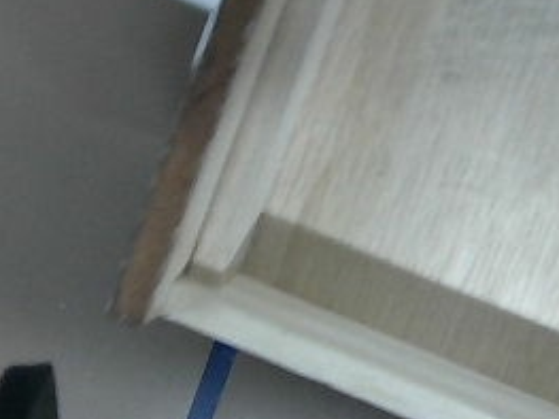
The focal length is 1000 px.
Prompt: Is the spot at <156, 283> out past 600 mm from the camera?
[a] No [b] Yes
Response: [a]

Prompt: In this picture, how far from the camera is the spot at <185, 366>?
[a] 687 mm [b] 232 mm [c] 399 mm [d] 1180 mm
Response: [c]

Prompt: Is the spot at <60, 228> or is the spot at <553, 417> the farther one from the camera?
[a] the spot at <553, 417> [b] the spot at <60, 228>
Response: [b]

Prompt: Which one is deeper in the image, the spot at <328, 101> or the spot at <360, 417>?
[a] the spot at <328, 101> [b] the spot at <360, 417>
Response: [b]

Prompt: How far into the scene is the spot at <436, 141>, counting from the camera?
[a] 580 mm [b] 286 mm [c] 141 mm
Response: [b]

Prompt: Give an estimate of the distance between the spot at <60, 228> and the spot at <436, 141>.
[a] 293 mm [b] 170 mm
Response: [b]

